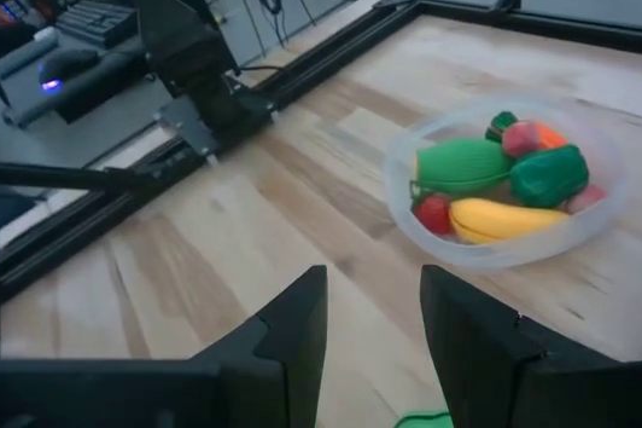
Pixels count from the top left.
- The gripper tips — how far from the red strawberry (millimeters)?
- 229mm
- Teleop check — nudging the hand 300mm forward, would it still be short of the produce near [488, 221]? Return a boolean.
- False
- What is the lateral distance, with direction, from the gripper tips to the produce near [488, 221] (millimeters)?
- Right by 103mm
